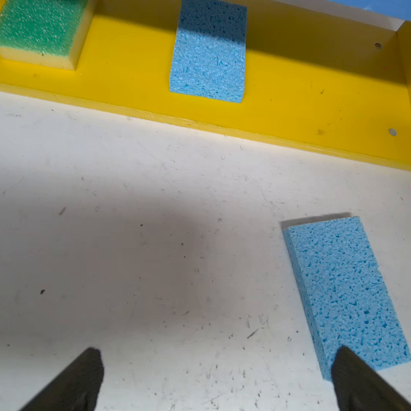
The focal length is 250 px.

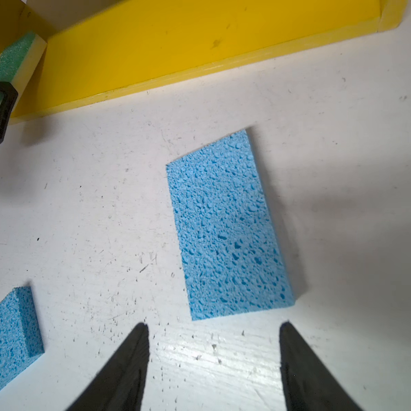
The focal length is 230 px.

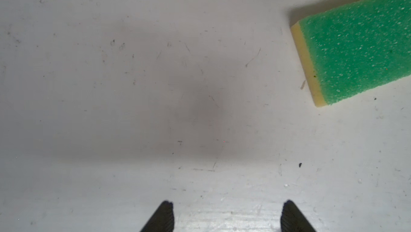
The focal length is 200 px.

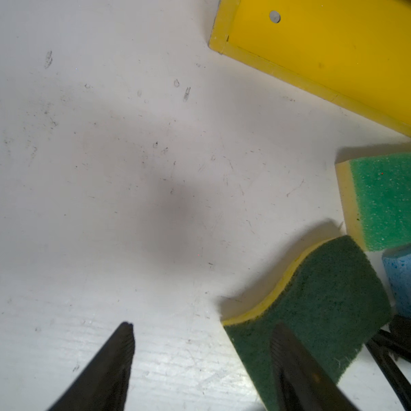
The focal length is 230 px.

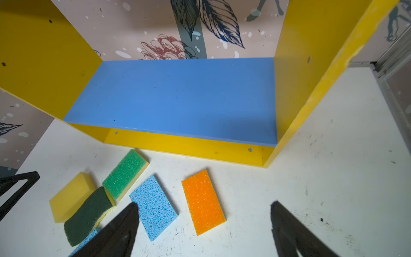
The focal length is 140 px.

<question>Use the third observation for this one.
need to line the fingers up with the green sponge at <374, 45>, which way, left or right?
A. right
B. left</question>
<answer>A</answer>
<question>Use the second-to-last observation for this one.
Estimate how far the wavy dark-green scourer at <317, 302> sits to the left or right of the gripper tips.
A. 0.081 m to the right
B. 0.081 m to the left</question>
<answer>A</answer>
